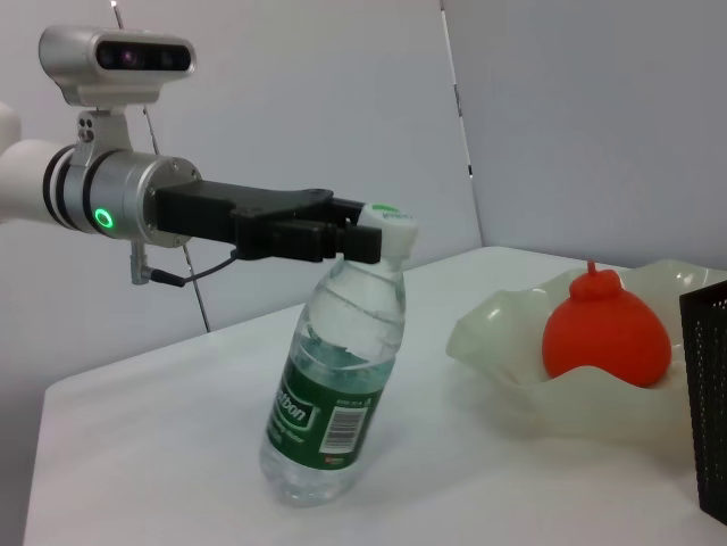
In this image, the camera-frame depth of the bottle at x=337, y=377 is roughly 37.3 cm.
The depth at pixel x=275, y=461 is 40.4 cm.
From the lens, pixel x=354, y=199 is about 90.3 cm away.
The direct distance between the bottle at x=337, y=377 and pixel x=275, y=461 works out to 7.3 cm.
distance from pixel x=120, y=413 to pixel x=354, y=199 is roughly 40.6 cm
